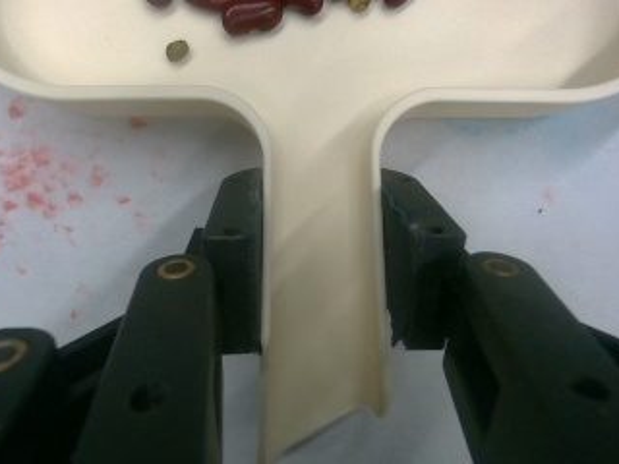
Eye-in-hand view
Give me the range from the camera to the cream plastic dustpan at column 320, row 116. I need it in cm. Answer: 10.1
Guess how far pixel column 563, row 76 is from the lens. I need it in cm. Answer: 10.5
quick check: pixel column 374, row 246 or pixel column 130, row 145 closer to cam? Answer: pixel column 374, row 246
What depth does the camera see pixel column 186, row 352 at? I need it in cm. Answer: 4.5
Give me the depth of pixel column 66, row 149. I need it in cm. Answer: 11.0
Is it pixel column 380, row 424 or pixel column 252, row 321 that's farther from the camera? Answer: pixel column 380, row 424
